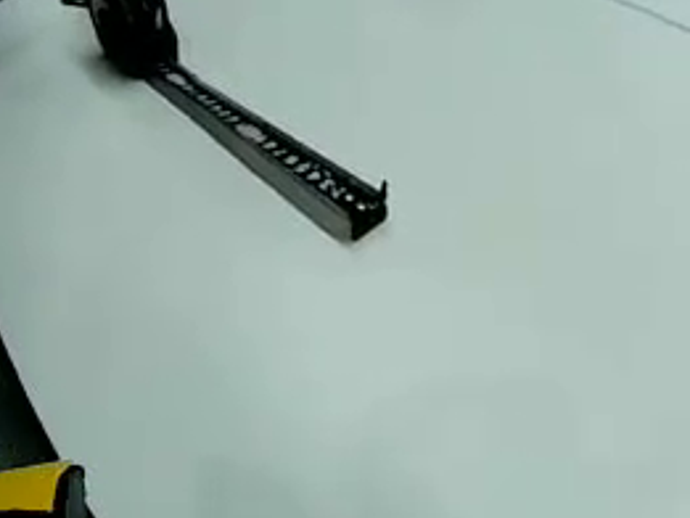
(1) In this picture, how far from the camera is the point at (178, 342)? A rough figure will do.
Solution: 24 cm.
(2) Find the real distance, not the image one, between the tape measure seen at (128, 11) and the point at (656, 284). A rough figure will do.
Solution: 39 cm.
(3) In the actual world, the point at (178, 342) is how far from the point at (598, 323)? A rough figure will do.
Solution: 19 cm.
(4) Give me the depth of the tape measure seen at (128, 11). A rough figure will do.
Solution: 36 cm.
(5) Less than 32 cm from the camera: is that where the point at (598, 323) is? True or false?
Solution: True.
